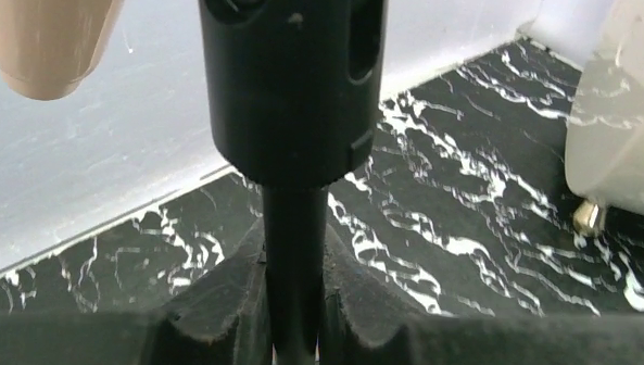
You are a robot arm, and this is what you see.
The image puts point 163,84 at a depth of thirty-five centimetres.
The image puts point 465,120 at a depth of fifty centimetres.
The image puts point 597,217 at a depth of thirty-nine centimetres.
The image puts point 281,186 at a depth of eight centimetres.
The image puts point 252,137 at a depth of eight centimetres.
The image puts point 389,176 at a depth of forty-three centimetres.
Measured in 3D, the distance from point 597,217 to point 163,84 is thirty-six centimetres.
